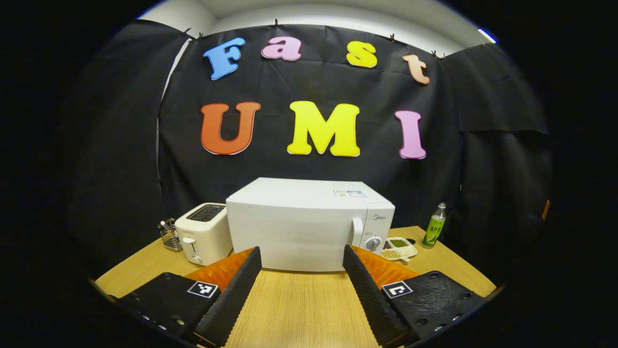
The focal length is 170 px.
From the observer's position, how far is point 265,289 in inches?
12.14

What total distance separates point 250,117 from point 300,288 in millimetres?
782

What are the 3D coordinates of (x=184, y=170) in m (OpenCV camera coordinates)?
(-0.629, -0.023, 0.696)

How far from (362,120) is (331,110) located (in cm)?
16.2

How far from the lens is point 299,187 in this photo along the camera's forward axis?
1.702ft

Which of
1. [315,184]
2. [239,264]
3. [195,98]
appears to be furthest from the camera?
[195,98]

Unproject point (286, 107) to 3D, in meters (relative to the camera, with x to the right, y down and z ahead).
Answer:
(-0.108, -0.361, 0.751)

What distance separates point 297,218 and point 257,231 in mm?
102

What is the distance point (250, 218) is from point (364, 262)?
295mm

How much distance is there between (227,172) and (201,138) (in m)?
0.241

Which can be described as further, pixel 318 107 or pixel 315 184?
pixel 318 107

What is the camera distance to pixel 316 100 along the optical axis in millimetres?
759

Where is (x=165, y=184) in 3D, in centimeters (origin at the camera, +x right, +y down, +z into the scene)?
(-76.5, 6.3, 67.7)

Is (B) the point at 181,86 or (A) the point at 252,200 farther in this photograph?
(B) the point at 181,86

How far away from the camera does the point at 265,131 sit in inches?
29.57

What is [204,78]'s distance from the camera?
65.9 cm

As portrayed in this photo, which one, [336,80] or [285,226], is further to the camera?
[336,80]

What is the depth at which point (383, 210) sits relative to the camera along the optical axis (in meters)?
0.351

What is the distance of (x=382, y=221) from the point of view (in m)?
0.355

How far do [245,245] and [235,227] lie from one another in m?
0.058

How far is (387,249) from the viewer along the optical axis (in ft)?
1.628

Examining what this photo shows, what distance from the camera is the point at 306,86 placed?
744 millimetres

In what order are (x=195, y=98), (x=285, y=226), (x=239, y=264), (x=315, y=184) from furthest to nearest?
(x=195, y=98) → (x=315, y=184) → (x=285, y=226) → (x=239, y=264)
